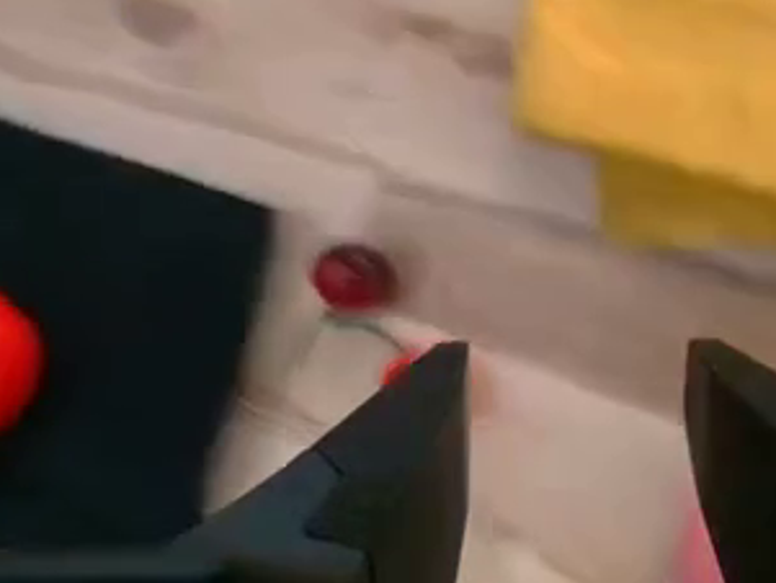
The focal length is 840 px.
**How wide should I open the fingers to get around the red cherry at (351, 277)? Answer in a sentence.**
To grasp the red cherry at (351, 277), the gripper must open about 2.3cm.

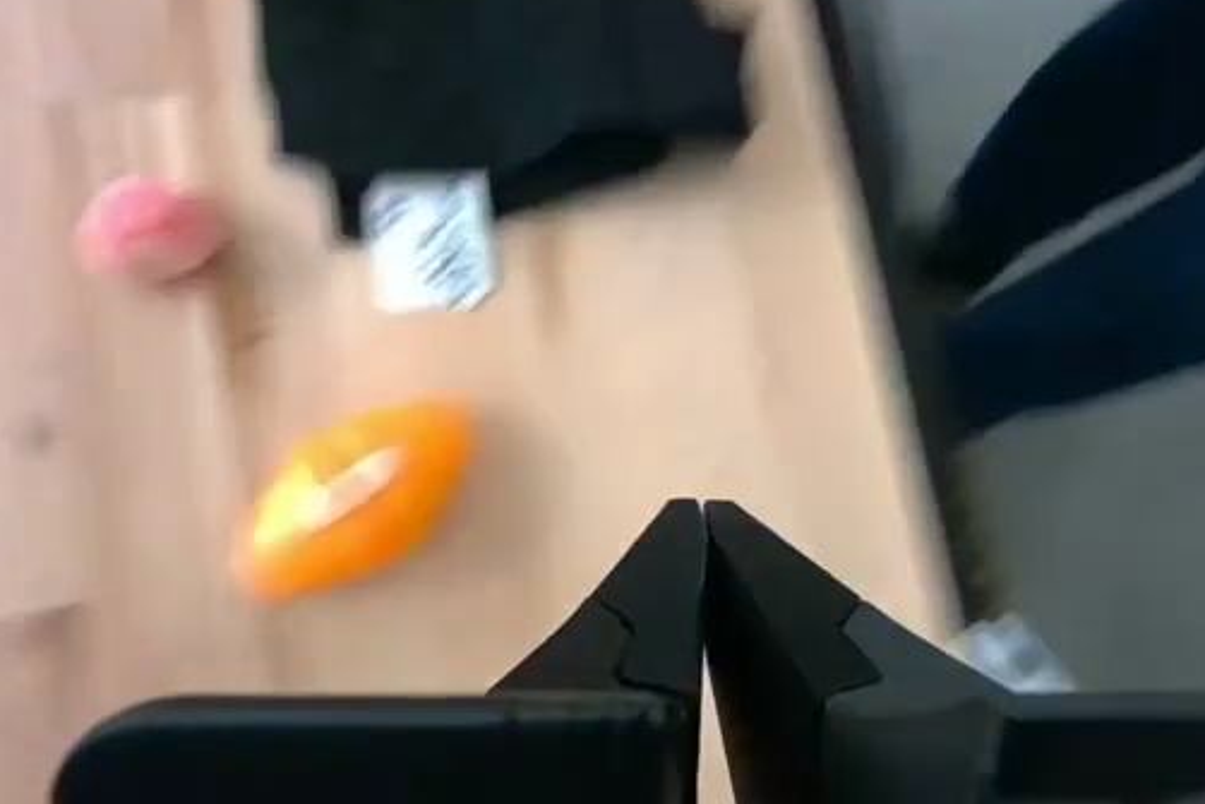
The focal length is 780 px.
**How wide should I open the fingers to get around the white tag at (428, 217)? Answer in a sentence.**
To grasp the white tag at (428, 217), the gripper must open about 4.2cm.

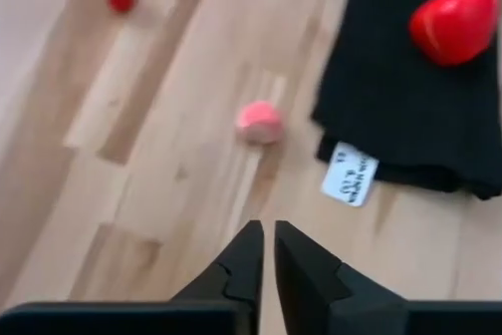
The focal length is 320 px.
**How wide should I open the fingers to get around the pink ball? Answer in a sentence.**
To grasp the pink ball, the gripper must open about 3.2cm.

